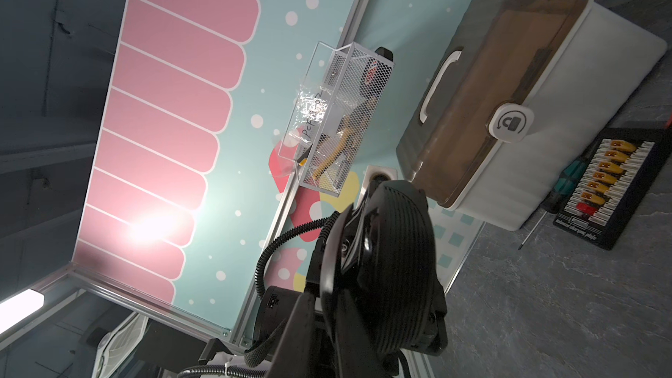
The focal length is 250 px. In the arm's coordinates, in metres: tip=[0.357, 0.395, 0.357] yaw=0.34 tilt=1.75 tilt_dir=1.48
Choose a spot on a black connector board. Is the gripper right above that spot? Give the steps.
Black connector board: at (613, 183)
Where the gripper would land: below the image
Gap right in the image ≈ 0.178 m
Gap up in the image ≈ 0.227 m
Image right, in the arm's axes = (cos(yaw), sin(yaw)) = (cos(0.34), sin(0.34)) = (0.943, 0.333)
Image up, in the arm's axes = (-sin(yaw), cos(yaw)) = (-0.333, 0.943)
Move = gap right × image right + gap up × image up = 0.178 × (0.943, 0.333) + 0.227 × (-0.333, 0.943) = (0.092, 0.273) m
Goal = tip + move = (0.357, 0.395) + (0.092, 0.273) = (0.449, 0.668) m
Length of the move = √(0.092² + 0.273²) = 0.288 m
Lined up (within 0.02 m)? 0.288 ≥ 0.02, so no
